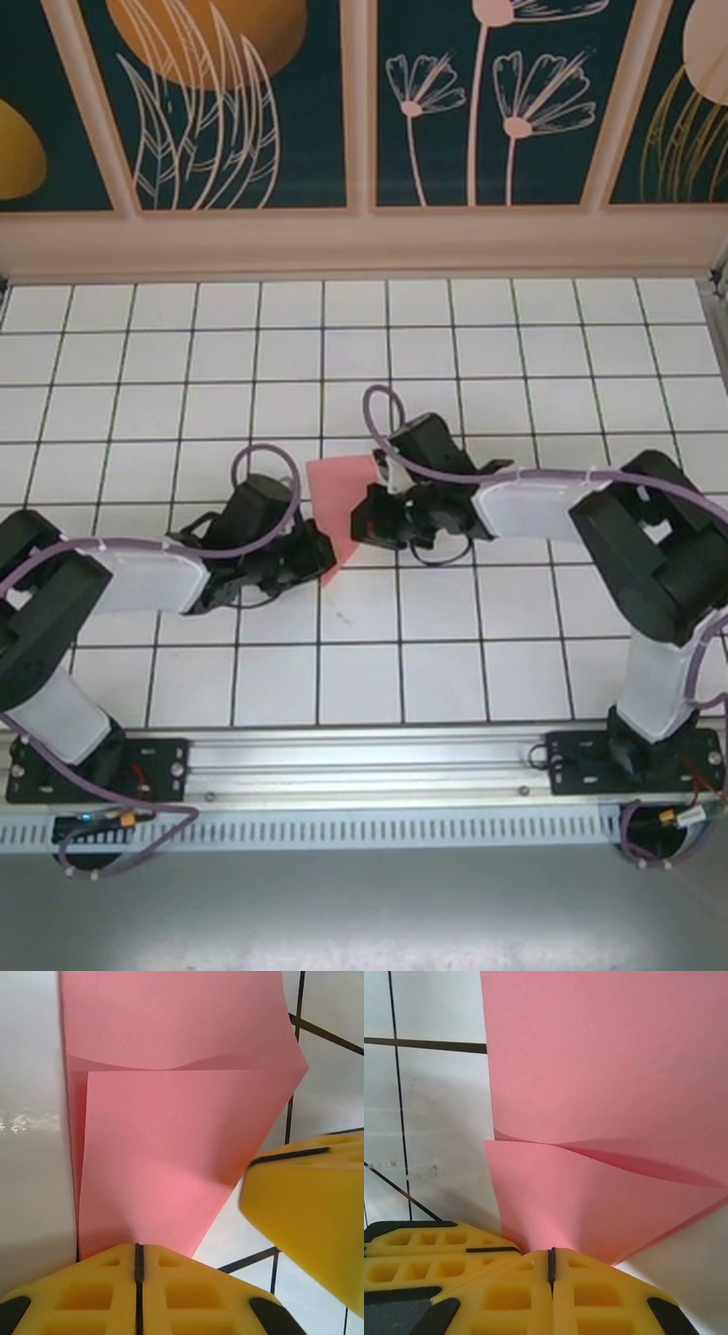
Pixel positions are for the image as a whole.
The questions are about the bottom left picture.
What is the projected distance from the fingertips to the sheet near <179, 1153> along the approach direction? 2.1 cm.
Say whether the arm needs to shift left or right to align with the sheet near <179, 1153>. Right.
